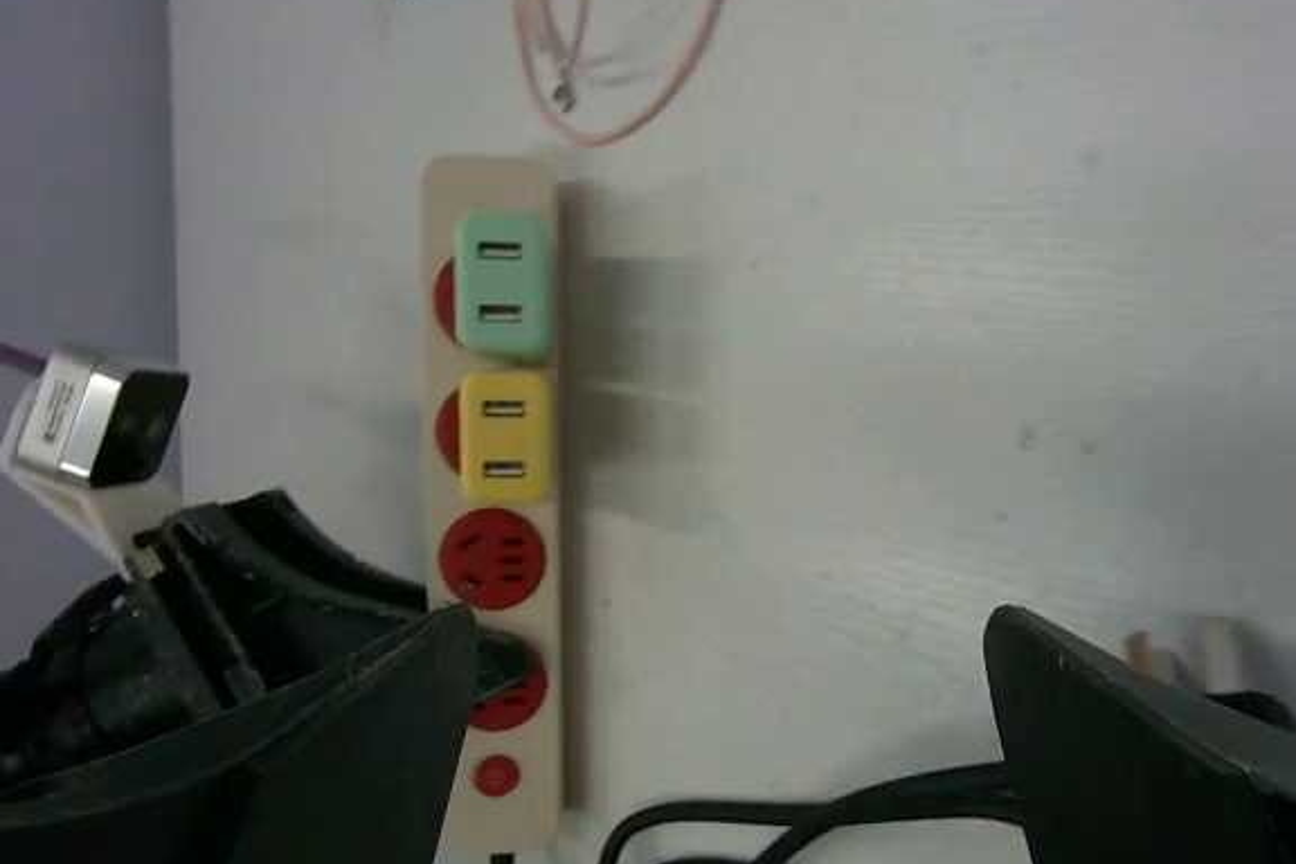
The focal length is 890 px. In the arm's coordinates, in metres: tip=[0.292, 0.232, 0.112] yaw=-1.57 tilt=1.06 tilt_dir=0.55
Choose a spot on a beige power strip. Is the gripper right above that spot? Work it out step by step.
Beige power strip: pixel (491, 552)
Where the gripper would land: (1007, 581)
Gap right in the picture ≈ -0.173 m
Gap up in the picture ≈ 0.001 m
Picture right, in the arm's axes = (cos(yaw), sin(yaw)) = (cos(-1.57), sin(-1.57)) = (0.001, -1.000)
Picture up, in the arm's axes = (-sin(yaw), cos(yaw)) = (1.000, 0.001)
Move = gap right * picture right + gap up * picture up = -0.173 * (0.001, -1.000) + 0.001 * (1.000, 0.001) = (0.001, 0.173) m
Target = tip + move = (0.292, 0.232) + (0.001, 0.173) = (0.293, 0.405) m
Distance to move = sqrt(0.001^2 + 0.173^2) = 0.173 m
Lined up (within 0.02 m)? 0.173 >= 0.02, so no
